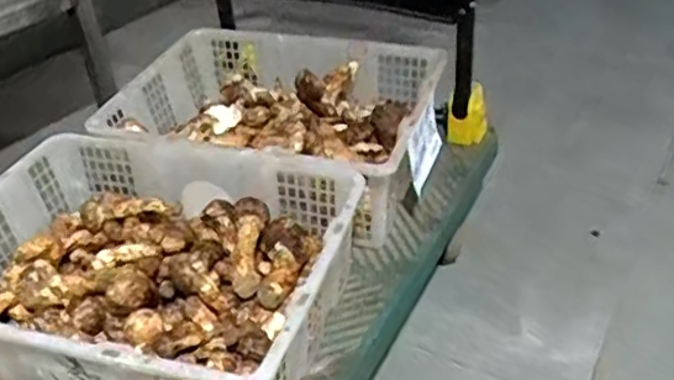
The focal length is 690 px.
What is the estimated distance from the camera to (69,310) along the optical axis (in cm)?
78.6

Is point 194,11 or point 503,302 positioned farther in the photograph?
point 194,11

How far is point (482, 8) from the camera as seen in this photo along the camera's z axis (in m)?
2.372

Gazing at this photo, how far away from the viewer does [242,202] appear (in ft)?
2.884

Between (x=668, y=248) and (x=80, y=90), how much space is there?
1.434 metres

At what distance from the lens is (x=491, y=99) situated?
2215mm

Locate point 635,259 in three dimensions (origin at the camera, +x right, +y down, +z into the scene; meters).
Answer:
(0.516, 0.121, 1.193)

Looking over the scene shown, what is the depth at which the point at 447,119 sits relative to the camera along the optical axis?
3.685 ft

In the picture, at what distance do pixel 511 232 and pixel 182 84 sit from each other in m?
0.616

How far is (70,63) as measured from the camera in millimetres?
1756

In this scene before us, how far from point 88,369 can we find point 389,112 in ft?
1.765

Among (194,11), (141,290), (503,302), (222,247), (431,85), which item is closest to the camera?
(141,290)

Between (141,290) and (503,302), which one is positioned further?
(503,302)

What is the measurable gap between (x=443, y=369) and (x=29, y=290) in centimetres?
57.8

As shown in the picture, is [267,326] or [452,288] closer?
[267,326]

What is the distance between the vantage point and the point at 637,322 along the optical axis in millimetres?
1116

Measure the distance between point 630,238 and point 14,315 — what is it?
0.986 meters

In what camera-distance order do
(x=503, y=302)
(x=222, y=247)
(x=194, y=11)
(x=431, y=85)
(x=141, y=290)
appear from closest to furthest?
1. (x=141, y=290)
2. (x=222, y=247)
3. (x=431, y=85)
4. (x=503, y=302)
5. (x=194, y=11)

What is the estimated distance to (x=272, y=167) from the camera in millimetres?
890

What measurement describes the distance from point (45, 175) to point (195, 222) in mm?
227

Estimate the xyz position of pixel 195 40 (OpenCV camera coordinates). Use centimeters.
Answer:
(-24.1, -25.6, 117.6)

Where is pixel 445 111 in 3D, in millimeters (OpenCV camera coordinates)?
(175, -127, 1116)

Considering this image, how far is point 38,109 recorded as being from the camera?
1857 mm
